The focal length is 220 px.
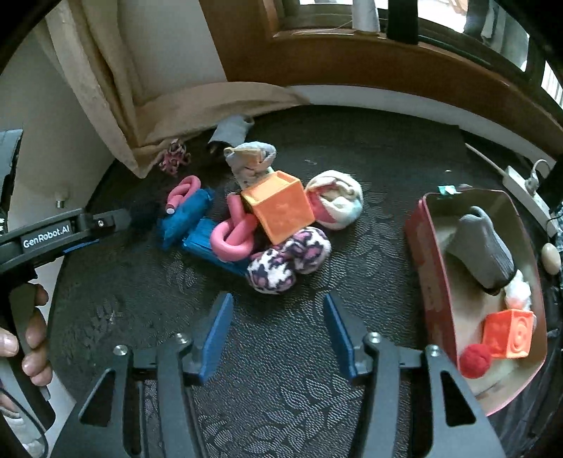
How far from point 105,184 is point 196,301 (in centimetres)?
44.9

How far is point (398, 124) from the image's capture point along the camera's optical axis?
1.036ft

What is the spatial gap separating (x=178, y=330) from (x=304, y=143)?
0.327m

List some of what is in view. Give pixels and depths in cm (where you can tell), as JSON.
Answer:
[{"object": "power strip", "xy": [528, 192]}, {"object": "white-pink sock ball", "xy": [335, 198], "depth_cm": 22.4}, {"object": "grey sock", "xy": [484, 250]}, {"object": "wooden window sill", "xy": [387, 67]}, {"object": "red container", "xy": [427, 278], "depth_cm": 17.7}, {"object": "red ball", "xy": [474, 359]}]

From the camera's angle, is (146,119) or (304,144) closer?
(304,144)

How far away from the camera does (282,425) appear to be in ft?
0.523

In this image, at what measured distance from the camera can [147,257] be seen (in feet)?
0.930

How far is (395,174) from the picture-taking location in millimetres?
268

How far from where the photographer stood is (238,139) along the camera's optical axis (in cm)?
30.9

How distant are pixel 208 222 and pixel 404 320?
0.257 m

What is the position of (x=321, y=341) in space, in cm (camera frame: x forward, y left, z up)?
(19.6, -4.4, -10.0)

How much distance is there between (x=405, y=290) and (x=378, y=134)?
0.263 metres

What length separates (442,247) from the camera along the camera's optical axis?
0.680 feet

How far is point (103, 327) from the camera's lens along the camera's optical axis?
0.241m

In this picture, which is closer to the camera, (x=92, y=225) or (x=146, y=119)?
(x=92, y=225)

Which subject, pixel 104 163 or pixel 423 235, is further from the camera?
pixel 104 163

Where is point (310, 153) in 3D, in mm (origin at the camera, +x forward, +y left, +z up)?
(312, -52, 134)

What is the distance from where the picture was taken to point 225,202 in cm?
29.9
